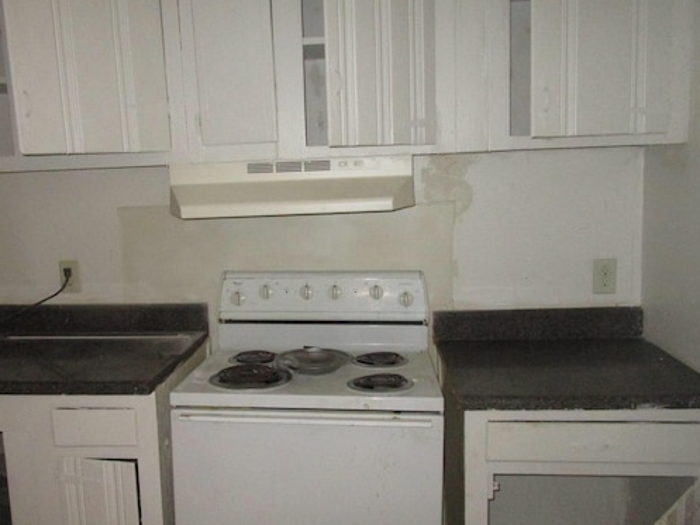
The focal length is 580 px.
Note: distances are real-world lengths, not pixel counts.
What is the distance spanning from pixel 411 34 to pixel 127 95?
2.74ft

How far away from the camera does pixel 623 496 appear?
6.79ft

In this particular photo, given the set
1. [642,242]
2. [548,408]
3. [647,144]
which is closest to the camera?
[548,408]

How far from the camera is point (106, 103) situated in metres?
1.68

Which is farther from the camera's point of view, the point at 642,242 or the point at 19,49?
the point at 642,242

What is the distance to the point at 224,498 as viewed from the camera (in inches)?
59.1

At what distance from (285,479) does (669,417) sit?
3.14 ft

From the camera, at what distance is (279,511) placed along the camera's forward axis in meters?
1.49

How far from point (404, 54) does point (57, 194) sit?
1338 mm

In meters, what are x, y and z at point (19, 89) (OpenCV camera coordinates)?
(-0.96, -0.50, 1.65)

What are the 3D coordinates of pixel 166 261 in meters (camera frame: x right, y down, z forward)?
(-0.67, 0.00, 2.09)

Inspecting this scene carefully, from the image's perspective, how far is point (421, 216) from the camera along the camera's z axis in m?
2.04

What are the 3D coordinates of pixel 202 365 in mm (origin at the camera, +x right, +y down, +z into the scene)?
(-462, 321, 1778)

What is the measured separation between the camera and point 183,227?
2.07 meters

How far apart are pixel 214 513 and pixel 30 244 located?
1.26 m

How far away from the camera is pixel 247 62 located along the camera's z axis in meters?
1.68

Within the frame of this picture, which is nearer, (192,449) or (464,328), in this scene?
(192,449)

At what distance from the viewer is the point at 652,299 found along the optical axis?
1930mm

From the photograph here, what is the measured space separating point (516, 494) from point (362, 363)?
81 cm

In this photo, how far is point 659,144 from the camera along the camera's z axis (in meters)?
1.73

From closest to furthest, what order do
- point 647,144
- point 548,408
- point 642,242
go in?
point 548,408 < point 647,144 < point 642,242

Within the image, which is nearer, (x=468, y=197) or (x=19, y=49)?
(x=19, y=49)

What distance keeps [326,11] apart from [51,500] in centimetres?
156
